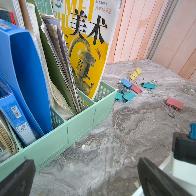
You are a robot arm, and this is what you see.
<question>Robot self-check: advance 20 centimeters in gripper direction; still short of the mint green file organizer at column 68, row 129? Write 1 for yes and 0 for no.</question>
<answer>0</answer>
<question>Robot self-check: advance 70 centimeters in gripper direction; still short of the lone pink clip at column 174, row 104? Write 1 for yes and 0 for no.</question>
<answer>0</answer>
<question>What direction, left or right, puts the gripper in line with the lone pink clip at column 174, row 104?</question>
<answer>Right</answer>
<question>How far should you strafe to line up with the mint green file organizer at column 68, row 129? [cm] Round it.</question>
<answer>Left by 4 centimeters</answer>
